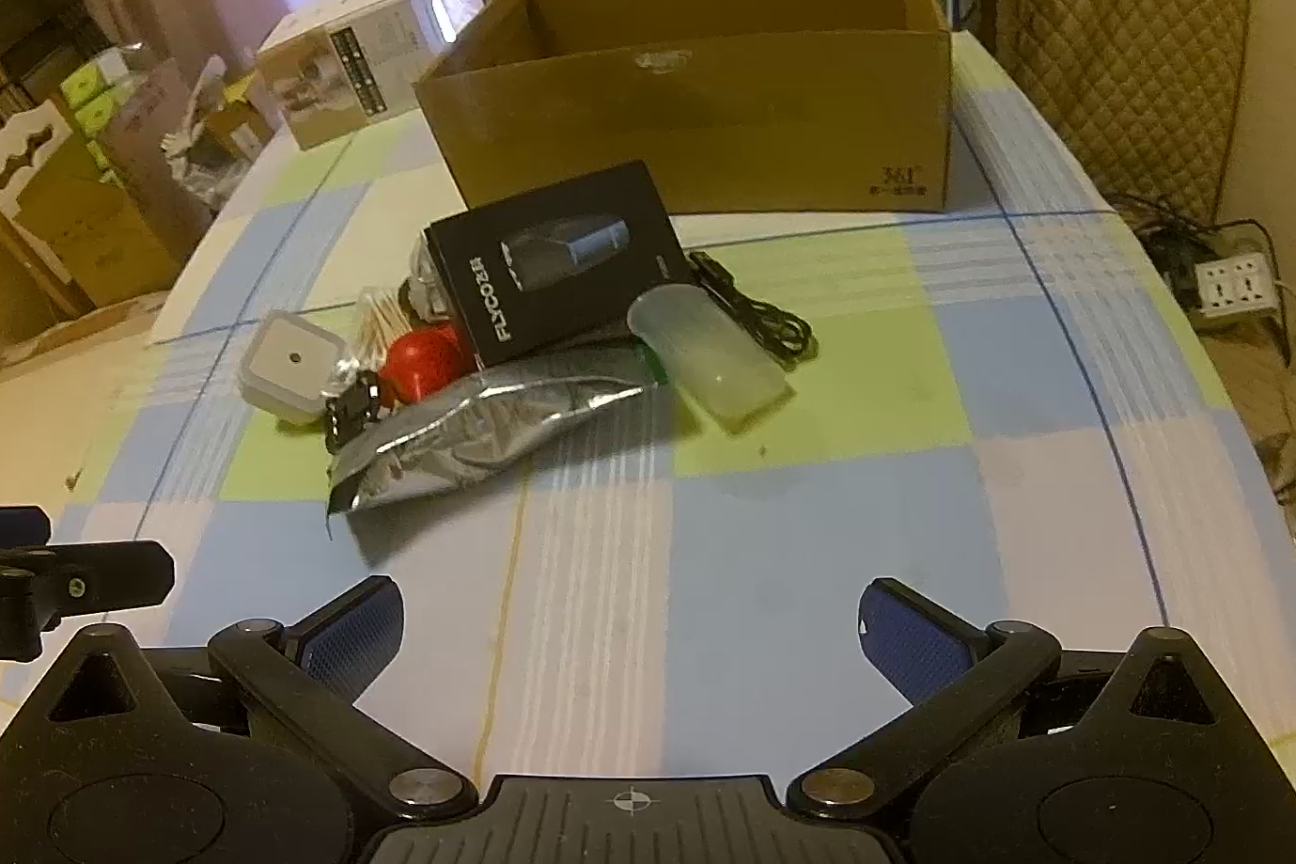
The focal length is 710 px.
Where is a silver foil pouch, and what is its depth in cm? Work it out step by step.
Position in the image: (472, 432)
Edges: (329, 501), (640, 346)
Apparent size = sqrt((640 - 329)**2 + (501 - 346)**2) = 347 px
Real size ~ 17.0 cm
Distance = focal length * real size / apparent size = 710 * 17.0 / 347 = 34.8 cm
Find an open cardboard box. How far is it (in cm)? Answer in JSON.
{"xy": [709, 133], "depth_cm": 40.0}
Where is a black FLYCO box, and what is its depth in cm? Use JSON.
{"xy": [558, 273], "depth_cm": 34.8}
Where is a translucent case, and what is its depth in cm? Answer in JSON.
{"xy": [713, 356], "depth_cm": 34.5}
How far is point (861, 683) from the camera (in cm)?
25.3
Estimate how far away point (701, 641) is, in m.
0.28
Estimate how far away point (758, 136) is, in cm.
39.6
